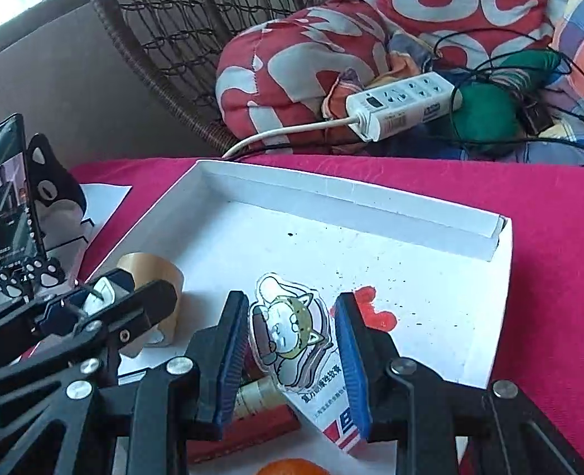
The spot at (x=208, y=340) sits 3.7 in from the camera.
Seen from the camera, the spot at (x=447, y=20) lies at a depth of 18.3 in.
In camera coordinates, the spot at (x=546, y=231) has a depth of 7.7 in.
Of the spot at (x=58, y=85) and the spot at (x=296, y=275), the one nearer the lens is the spot at (x=296, y=275).
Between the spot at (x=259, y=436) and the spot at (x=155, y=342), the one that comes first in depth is the spot at (x=259, y=436).
